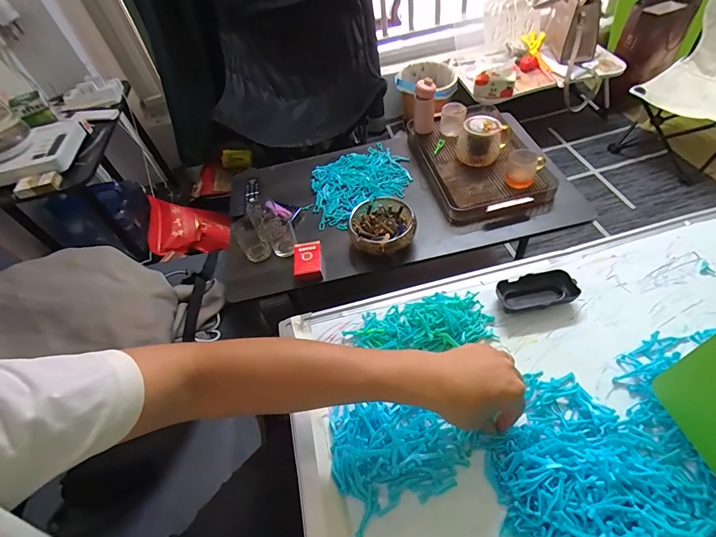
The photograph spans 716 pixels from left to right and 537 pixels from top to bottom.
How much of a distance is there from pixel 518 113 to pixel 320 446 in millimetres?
1490

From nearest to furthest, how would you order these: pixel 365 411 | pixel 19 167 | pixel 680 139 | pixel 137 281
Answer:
pixel 365 411, pixel 137 281, pixel 19 167, pixel 680 139

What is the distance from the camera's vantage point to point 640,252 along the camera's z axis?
23.10 inches

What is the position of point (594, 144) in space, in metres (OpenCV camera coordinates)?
(0.968, -0.508, 1.542)

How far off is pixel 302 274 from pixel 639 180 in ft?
4.484

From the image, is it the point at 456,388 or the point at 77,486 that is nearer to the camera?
the point at 456,388

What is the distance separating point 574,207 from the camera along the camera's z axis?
2.635 ft

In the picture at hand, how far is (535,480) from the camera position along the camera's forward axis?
1.287 feet

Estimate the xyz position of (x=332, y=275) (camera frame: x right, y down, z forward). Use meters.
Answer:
(-0.052, 0.015, 0.774)

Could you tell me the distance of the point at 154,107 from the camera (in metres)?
1.699

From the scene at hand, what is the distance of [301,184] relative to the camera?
1007 mm

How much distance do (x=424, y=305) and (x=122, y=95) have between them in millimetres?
1292

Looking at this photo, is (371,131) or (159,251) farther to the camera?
(371,131)

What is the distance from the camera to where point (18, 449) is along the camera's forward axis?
0.245 m

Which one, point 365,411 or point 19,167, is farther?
point 19,167

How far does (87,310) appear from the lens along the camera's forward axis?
731 mm

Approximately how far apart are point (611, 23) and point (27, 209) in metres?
2.328

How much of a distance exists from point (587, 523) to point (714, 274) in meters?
0.422

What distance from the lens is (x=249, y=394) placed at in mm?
364

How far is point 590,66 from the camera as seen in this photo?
144.3 cm

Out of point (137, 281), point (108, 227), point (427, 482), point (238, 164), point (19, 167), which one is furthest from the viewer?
point (238, 164)

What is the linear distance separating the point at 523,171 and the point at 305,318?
0.576 meters

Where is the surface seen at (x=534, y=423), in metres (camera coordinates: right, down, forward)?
(0.209, 0.183, 0.445)
